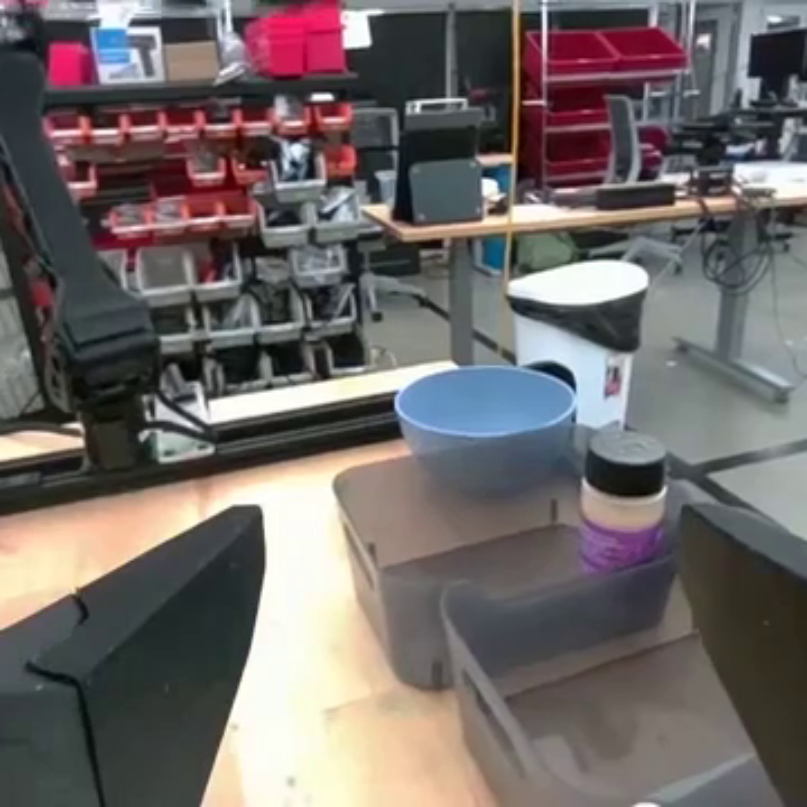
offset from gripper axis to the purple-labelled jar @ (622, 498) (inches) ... right 4.5, down 5.3
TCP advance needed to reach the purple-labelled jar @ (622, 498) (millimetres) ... 265
